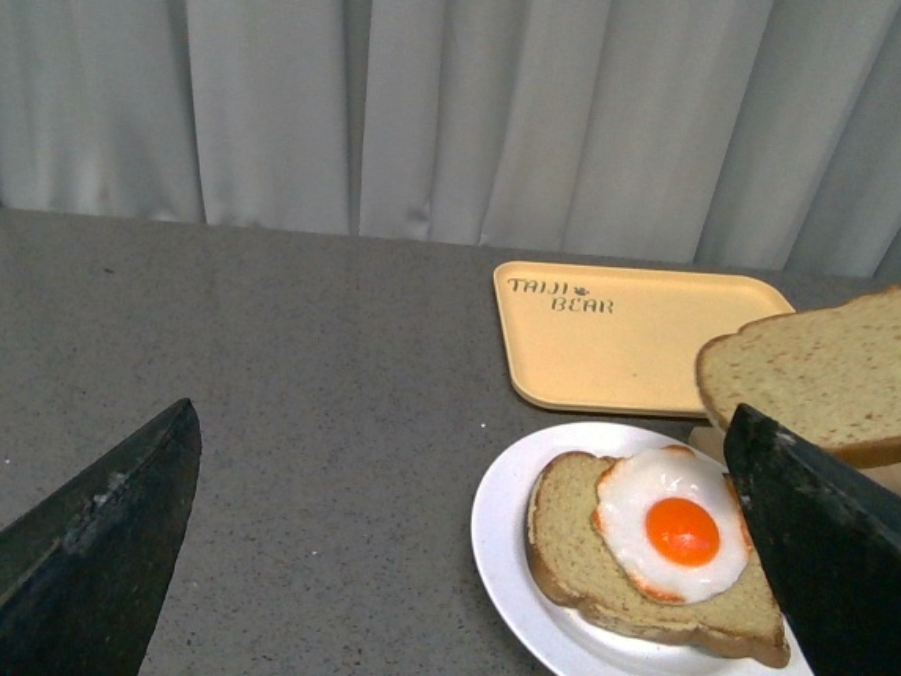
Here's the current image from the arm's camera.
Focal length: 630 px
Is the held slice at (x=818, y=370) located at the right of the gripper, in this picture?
Yes.

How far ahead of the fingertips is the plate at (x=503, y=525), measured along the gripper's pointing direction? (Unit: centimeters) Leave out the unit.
19.3

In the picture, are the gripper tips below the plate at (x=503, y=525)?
No.

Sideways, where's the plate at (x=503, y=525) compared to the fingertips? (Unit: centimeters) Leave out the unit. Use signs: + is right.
5.5

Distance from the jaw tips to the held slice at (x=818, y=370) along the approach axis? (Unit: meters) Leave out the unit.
0.198

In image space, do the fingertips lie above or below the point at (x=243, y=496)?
Above.

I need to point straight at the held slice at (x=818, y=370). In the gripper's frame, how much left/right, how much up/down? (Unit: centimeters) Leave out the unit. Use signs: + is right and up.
21.8, -13.2

